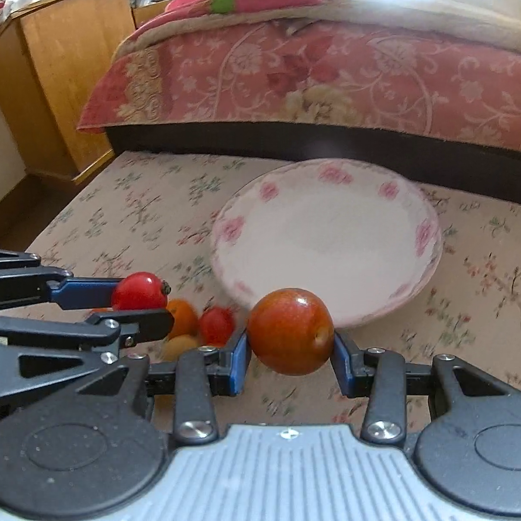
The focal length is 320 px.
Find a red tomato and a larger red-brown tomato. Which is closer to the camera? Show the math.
Red tomato: pixel (217, 325), depth ≈ 21.0 cm
Larger red-brown tomato: pixel (290, 330), depth ≈ 12.0 cm
Comparison: 12.0 < 21.0
Closer to the camera: larger red-brown tomato
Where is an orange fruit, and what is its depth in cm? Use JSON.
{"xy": [183, 316], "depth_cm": 22.0}
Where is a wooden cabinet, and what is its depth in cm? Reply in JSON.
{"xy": [66, 68], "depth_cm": 55.8}
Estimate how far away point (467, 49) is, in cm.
21.5
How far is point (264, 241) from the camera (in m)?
0.275
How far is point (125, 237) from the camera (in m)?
0.316
